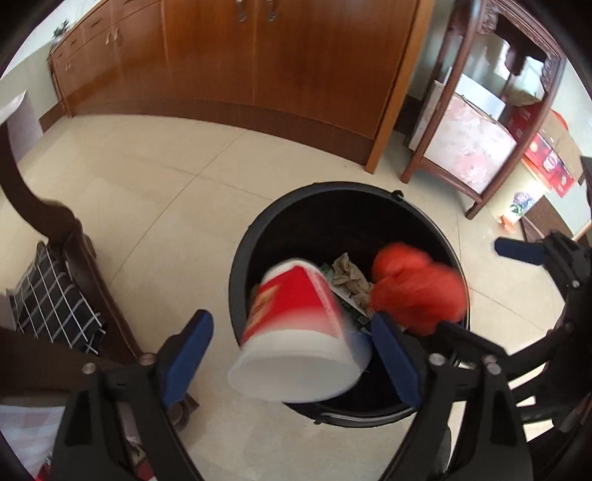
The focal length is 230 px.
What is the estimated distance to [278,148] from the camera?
2.138ft

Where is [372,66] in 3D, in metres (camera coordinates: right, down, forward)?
(0.195, -0.437, 0.373)

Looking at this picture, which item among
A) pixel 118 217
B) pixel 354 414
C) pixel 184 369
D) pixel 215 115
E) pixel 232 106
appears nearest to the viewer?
pixel 184 369

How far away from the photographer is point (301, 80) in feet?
1.569

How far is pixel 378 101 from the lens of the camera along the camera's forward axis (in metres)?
0.444

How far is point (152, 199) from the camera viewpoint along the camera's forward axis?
1.713ft

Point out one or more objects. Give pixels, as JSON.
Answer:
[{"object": "black-and-white checked cloth", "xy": [52, 296]}, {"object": "carved dark wooden stand", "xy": [477, 122]}]

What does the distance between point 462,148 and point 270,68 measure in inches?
23.07

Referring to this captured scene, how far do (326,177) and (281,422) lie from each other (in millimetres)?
590

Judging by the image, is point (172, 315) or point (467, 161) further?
point (467, 161)

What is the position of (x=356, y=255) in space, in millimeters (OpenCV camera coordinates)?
(100, 5, 325)

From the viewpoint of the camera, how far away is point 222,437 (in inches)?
11.02

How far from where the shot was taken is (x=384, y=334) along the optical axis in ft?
0.299

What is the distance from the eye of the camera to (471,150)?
0.440 meters

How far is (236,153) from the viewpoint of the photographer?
2.056 feet

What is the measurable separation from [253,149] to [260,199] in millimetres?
221

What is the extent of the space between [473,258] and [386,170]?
393 mm
